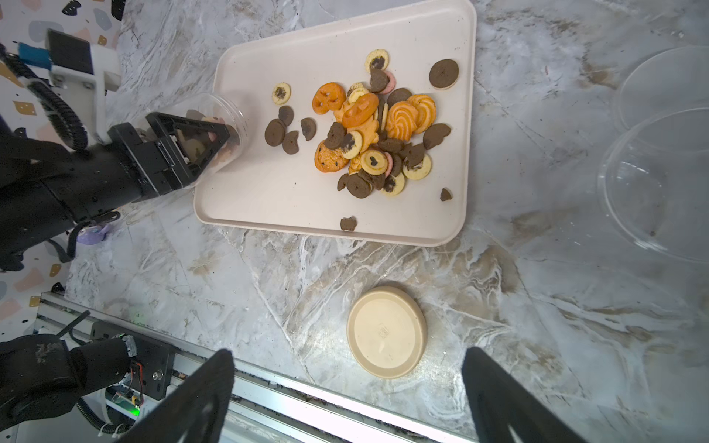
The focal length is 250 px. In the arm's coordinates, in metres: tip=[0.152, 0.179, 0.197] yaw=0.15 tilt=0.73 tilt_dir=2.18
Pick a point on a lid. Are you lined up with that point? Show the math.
Lid: pixel (386, 331)
Spot straight below the gripper: (412, 303)
Offset right in the picture ≈ -0.027 m
Offset up in the picture ≈ -0.026 m
Picture right, in the arm's axes = (cos(yaw), sin(yaw)) = (cos(0.15), sin(0.15)) = (0.989, 0.149)
Picture up, in the arm's axes = (-sin(yaw), cos(yaw)) = (-0.149, 0.989)
Move = offset right × picture right + offset up × picture up = -0.027 × (0.989, 0.149) + (-0.026) × (-0.149, 0.989) = (-0.023, -0.030) m
Target = tip + move = (0.152, 0.179) + (-0.023, -0.030) = (0.129, 0.149) m
Distance to move = √((-0.023)² + (-0.030)²) = 0.038 m
Lined up (within 0.02 m)? 0.038 ≥ 0.02, so no
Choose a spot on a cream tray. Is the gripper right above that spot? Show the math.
Cream tray: pixel (268, 192)
Spot straight below the gripper: (412, 303)
Offset right in the picture ≈ -0.194 m
Offset up in the picture ≈ 0.129 m
Picture right, in the arm's axes = (cos(yaw), sin(yaw)) = (cos(0.15), sin(0.15)) = (0.989, 0.149)
Picture up, in the arm's axes = (-sin(yaw), cos(yaw)) = (-0.149, 0.989)
Move = offset right × picture right + offset up × picture up = -0.194 × (0.989, 0.149) + 0.129 × (-0.149, 0.989) = (-0.211, 0.099) m
Target = tip + move = (0.152, 0.179) + (-0.211, 0.099) = (-0.059, 0.278) m
Distance to move = √((-0.211)² + 0.099²) = 0.233 m
Lined up (within 0.02 m)? 0.233 ≥ 0.02, so no
